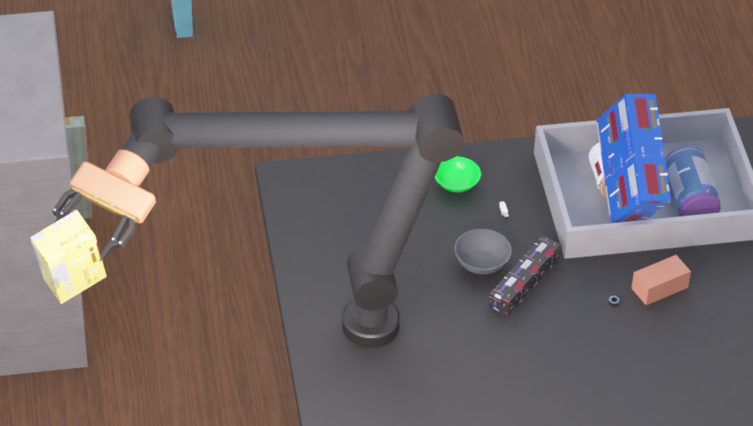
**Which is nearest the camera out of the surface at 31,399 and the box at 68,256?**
box at 68,256

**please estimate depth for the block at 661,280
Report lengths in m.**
4.80

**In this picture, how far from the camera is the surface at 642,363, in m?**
4.71

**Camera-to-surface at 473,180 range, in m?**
5.03

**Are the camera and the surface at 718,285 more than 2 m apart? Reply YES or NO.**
YES.

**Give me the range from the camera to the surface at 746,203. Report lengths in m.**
5.00

